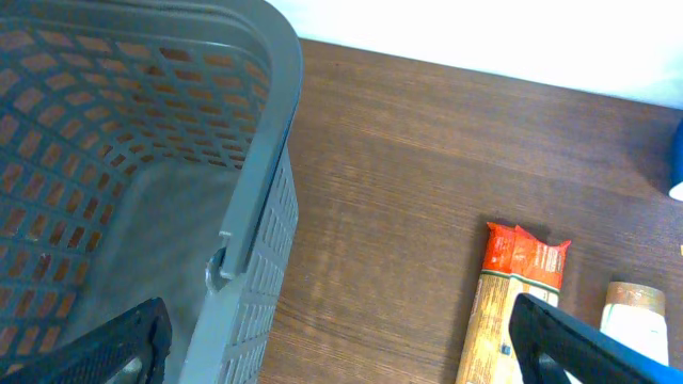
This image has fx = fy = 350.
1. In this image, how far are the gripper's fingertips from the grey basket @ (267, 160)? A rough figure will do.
4 inches
